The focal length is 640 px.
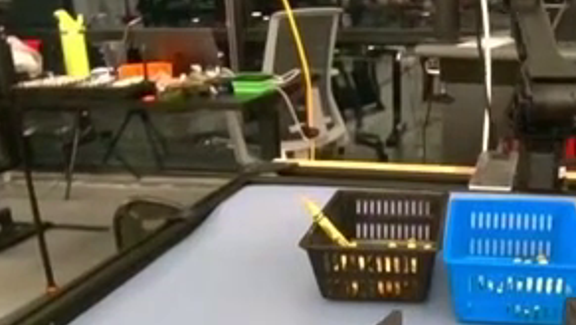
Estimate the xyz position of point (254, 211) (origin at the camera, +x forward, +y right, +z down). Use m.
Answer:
(0.745, -0.035, 0.056)

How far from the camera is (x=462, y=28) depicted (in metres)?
1.185

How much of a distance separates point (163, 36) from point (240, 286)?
2.085 m

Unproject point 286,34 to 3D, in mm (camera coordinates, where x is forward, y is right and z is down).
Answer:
(2710, 7, -515)

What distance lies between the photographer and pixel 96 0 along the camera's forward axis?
12.946 feet

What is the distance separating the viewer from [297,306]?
1.701 feet

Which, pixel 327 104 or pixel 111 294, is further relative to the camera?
pixel 327 104

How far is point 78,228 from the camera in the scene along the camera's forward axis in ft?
10.628

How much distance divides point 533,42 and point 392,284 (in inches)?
14.08

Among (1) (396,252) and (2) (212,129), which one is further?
(2) (212,129)

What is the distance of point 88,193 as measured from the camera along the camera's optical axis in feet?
12.541

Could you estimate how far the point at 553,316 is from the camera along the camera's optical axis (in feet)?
1.442

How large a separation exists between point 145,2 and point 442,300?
361.3 centimetres

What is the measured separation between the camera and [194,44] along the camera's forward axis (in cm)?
248.4

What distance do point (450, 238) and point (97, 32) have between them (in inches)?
94.67

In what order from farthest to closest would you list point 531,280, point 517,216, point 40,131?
point 40,131 → point 517,216 → point 531,280

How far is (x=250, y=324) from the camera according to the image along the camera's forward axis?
49.6cm

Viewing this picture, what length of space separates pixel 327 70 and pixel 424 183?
199.9 cm

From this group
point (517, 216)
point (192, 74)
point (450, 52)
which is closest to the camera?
point (517, 216)

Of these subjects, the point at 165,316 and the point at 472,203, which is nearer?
the point at 165,316

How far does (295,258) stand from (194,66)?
6.417 ft

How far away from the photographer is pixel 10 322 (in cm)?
49.7

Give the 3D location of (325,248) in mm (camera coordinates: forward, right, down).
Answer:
(502, 31, 67)
